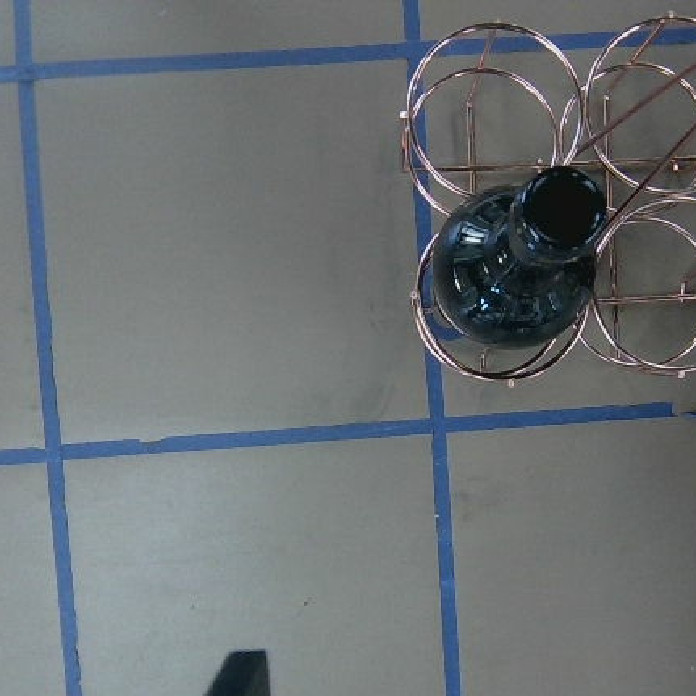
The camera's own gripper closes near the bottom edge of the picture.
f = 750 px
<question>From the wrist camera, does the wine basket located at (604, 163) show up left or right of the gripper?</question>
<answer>Right</answer>
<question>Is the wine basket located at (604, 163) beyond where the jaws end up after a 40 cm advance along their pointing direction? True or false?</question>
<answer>False</answer>
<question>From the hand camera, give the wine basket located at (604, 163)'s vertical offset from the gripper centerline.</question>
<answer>16.4 cm up</answer>
